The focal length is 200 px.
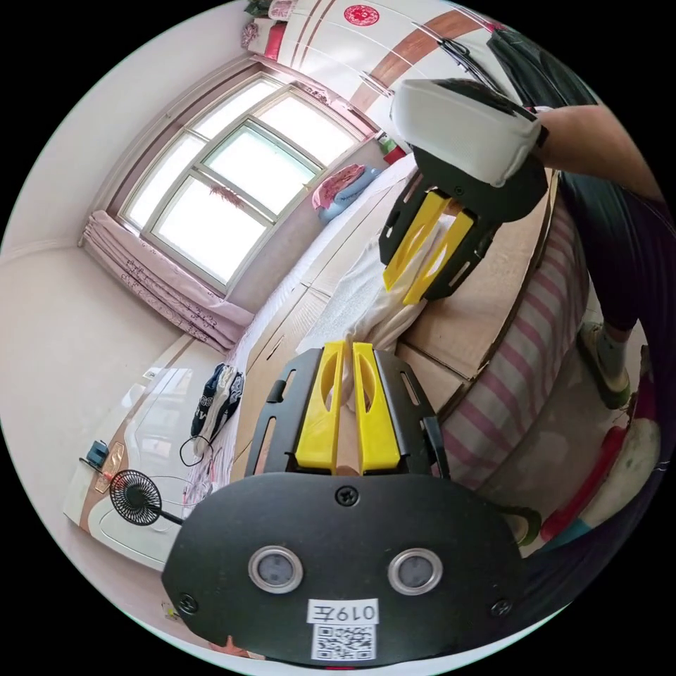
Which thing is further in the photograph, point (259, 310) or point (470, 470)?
point (259, 310)

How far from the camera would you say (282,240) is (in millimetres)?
2794

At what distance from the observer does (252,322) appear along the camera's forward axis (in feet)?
8.883

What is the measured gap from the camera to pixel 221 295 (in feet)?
9.478

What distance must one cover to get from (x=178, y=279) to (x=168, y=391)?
5.497 feet

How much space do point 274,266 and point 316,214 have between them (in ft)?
3.550

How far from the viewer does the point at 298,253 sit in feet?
9.546

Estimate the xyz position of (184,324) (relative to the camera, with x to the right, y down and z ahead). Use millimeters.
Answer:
(-2349, -284, 2423)

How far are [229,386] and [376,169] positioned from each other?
3.295 metres

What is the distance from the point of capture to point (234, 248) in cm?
286.1

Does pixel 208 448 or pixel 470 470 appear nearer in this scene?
pixel 470 470

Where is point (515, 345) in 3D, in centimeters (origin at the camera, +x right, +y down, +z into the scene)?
(25.7, 0.3, 22.7)

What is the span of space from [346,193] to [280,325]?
211.0 cm

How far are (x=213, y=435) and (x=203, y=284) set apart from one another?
2.703 m

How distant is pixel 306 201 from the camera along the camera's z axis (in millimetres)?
2680

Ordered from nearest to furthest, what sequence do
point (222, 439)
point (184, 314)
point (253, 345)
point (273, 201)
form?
point (222, 439)
point (253, 345)
point (184, 314)
point (273, 201)

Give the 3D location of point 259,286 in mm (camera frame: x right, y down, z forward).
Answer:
(-1297, -900, 2910)

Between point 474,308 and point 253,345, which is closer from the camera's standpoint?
point 474,308

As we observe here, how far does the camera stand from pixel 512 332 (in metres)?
0.226

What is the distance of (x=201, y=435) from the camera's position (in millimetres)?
1029

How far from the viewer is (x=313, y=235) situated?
9.431ft

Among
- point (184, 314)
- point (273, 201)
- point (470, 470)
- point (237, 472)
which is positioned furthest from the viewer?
point (273, 201)

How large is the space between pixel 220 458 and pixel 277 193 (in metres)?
3.775
